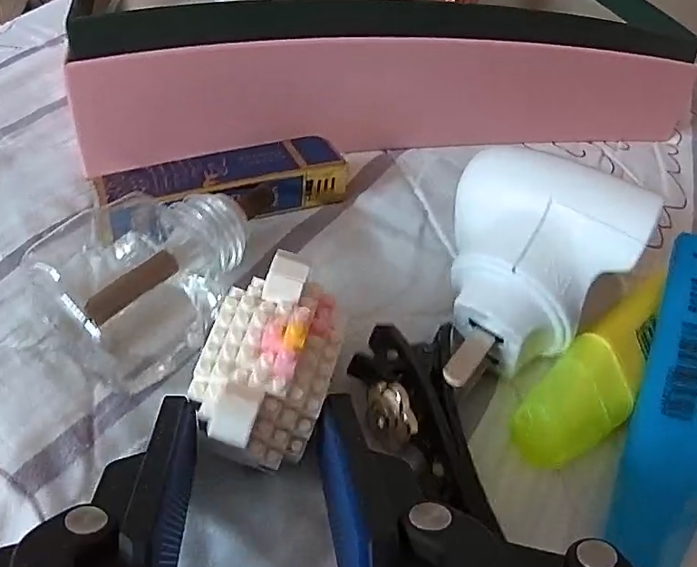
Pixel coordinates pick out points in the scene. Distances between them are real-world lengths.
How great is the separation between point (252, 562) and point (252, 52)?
14.3cm

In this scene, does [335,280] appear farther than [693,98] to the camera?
No

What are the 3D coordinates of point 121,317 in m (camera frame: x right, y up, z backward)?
(-0.055, -0.008, -0.129)

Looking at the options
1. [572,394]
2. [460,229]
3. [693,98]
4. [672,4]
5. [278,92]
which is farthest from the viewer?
[672,4]

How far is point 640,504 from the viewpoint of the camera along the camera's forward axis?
108 mm

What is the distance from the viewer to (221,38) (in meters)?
0.158

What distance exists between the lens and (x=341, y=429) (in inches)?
4.08

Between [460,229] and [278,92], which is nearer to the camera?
[460,229]

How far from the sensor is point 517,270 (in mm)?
128

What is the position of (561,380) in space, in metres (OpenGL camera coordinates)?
(0.052, -0.023, -0.127)

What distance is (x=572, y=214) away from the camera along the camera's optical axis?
0.127 metres

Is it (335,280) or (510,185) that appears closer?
(510,185)

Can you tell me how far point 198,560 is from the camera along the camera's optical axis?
0.327 feet

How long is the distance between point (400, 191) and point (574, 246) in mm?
77

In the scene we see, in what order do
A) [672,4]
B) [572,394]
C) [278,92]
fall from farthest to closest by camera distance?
[672,4] → [278,92] → [572,394]

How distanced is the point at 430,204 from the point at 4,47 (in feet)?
0.778

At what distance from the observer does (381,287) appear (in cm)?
15.9

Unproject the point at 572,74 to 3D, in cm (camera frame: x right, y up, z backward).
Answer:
(9.5, 8.3, -20.7)

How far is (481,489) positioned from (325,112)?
0.133m

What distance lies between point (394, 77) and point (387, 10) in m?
0.025

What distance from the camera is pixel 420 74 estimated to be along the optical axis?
0.187 m

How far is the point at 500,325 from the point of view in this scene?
128 millimetres
